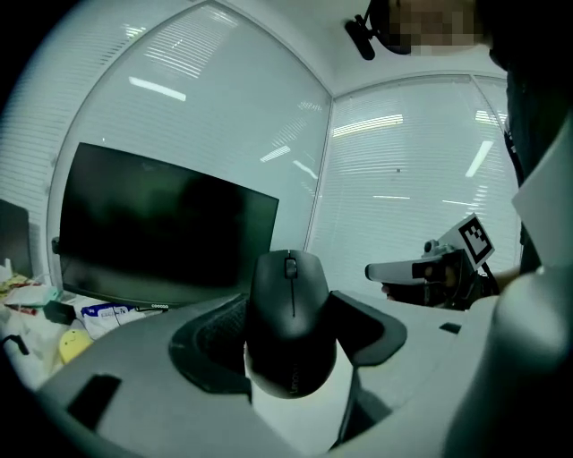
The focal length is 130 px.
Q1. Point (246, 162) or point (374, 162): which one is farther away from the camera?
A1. point (374, 162)

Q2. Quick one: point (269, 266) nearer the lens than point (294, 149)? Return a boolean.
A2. True

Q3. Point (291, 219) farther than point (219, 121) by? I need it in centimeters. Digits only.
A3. 35.1

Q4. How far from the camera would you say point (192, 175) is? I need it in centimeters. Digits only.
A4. 27.9

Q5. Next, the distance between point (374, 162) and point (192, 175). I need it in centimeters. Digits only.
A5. 85.4

